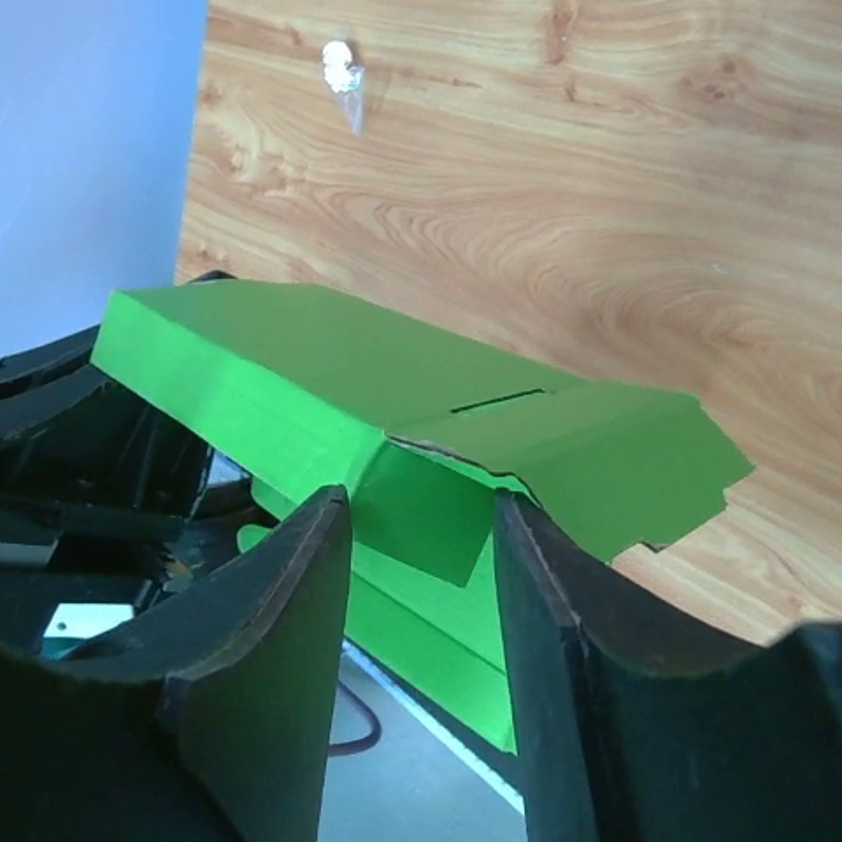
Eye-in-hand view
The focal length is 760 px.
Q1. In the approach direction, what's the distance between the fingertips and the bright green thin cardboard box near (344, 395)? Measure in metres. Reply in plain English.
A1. 0.028 metres.

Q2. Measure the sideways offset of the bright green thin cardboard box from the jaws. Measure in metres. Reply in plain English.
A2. Should be 0.012 metres left.

